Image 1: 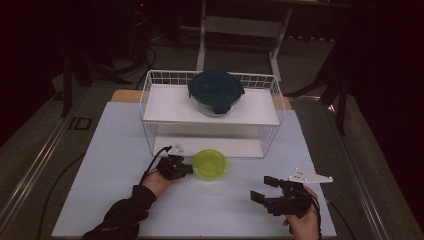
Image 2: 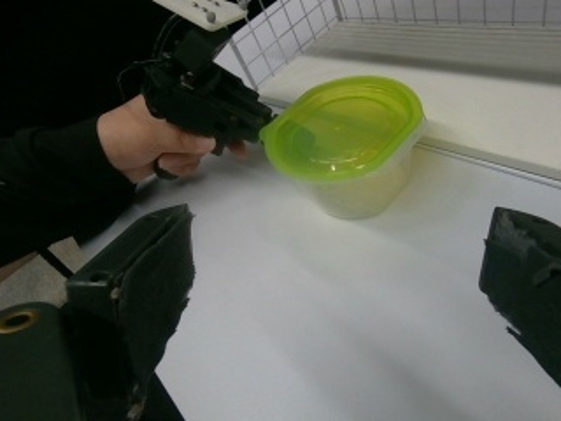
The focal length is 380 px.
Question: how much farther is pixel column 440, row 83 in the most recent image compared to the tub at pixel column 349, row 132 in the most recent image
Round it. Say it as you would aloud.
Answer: seven centimetres

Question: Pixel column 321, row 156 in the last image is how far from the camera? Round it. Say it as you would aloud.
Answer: twenty-four centimetres

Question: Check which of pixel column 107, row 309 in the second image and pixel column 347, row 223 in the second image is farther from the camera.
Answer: pixel column 347, row 223 in the second image

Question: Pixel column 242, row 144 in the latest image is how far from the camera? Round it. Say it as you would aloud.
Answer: thirty-five centimetres

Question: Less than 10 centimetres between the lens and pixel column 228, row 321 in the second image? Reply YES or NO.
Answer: NO

